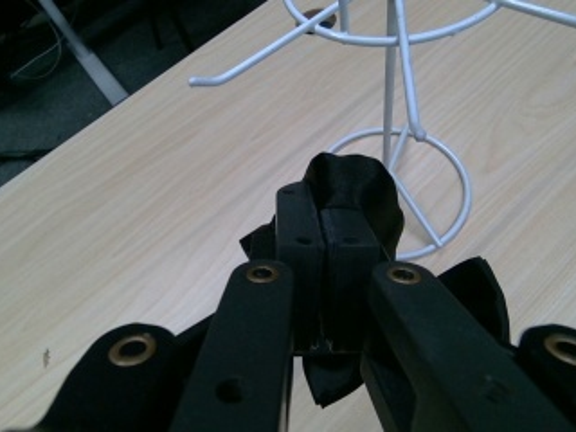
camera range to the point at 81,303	35.3 cm.
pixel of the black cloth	353,193
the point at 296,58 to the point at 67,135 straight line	124.9 cm.
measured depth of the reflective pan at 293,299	No reflective pan in this image.
